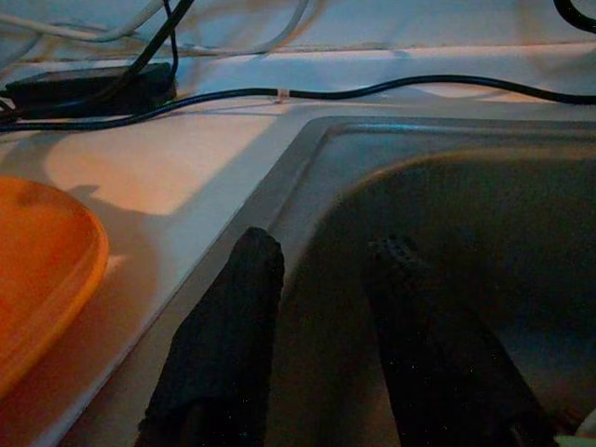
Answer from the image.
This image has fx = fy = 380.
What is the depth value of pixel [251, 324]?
around 6.8 centimetres

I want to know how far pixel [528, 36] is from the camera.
around 27.2 centimetres

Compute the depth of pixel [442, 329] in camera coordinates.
around 6.4 centimetres

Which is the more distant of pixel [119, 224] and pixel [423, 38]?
pixel [423, 38]

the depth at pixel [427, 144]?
around 23.4 centimetres

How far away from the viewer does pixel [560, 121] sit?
around 23.6 centimetres

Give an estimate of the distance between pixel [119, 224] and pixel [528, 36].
around 30.0 centimetres

